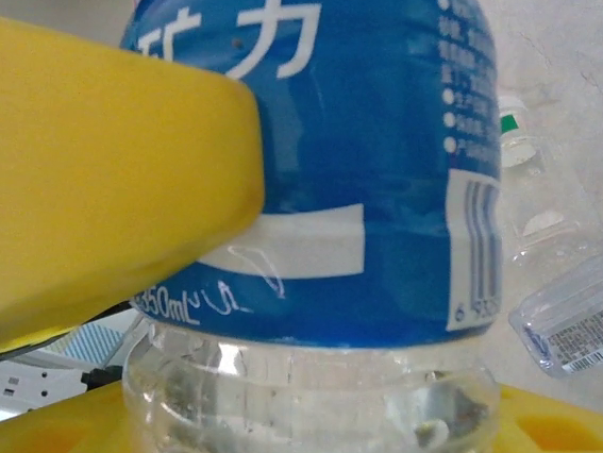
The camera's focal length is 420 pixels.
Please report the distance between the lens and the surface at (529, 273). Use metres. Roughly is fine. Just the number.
0.31

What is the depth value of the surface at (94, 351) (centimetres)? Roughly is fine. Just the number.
77

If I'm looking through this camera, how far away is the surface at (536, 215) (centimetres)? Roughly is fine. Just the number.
33

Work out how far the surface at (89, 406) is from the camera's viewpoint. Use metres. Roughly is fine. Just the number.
0.07

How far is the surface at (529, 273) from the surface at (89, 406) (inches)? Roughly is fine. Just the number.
13

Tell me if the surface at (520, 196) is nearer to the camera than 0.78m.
Yes

